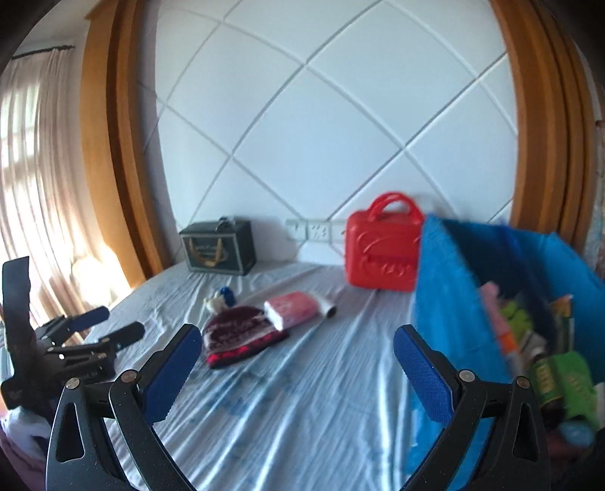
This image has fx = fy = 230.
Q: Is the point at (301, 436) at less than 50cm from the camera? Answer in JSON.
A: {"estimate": true}
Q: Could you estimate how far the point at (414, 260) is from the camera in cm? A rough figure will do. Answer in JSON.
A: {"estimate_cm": 59}
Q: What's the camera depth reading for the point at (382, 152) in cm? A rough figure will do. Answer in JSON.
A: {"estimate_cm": 64}
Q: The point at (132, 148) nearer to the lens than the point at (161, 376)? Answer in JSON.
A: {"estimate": false}
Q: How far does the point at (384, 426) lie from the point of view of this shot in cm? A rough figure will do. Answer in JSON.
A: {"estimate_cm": 31}
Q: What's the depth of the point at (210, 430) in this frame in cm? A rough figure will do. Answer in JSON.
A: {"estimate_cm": 33}
